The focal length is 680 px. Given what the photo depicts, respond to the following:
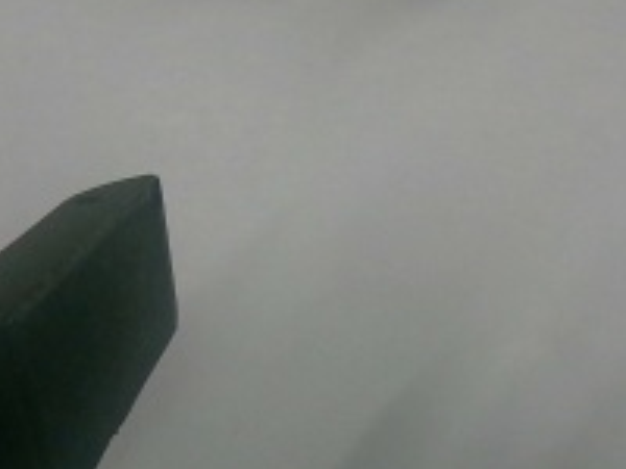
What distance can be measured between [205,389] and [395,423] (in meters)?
0.04

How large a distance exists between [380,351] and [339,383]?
11 millimetres

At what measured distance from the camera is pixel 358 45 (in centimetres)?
20.6

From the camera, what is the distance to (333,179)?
0.18 metres

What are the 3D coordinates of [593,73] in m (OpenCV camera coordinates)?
(0.080, -0.046, 0.187)

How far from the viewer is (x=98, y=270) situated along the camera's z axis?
84 millimetres

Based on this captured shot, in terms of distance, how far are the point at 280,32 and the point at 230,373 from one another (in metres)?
0.11

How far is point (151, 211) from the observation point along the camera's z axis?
3.83 inches

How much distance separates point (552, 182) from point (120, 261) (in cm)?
11.5

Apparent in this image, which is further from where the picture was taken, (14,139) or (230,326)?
(14,139)

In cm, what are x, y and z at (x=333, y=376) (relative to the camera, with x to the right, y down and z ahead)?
(0.5, 3.0, 14.3)

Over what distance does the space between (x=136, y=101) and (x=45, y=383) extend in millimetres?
142

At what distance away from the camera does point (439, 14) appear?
21.1 centimetres

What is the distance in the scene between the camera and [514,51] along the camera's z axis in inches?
7.72

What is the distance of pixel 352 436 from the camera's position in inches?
5.33

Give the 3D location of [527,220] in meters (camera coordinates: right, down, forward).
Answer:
(0.052, -0.003, 0.160)

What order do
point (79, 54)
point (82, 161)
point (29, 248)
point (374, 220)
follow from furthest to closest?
point (79, 54)
point (82, 161)
point (374, 220)
point (29, 248)

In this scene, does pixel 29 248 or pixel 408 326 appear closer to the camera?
pixel 29 248

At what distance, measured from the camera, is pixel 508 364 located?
0.14m

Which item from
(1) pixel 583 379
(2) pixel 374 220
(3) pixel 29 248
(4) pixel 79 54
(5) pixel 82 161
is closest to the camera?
(3) pixel 29 248

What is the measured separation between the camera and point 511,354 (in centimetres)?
14.0

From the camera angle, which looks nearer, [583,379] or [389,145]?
[583,379]
